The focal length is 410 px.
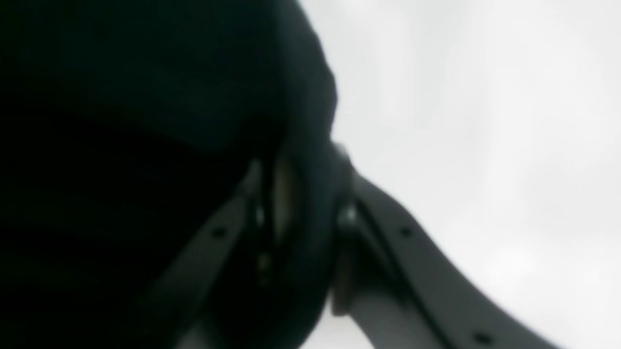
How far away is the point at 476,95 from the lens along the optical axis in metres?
0.20

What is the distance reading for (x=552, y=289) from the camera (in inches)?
8.14

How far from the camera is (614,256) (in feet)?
0.67

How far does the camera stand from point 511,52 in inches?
7.97

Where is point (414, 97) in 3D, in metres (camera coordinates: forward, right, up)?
(0.202, 0.051, 0.038)

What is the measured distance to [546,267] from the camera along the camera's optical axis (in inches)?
8.16

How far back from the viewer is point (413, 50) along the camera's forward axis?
7.94 inches

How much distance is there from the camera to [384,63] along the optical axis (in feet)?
0.66

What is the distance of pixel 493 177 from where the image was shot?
8.07 inches
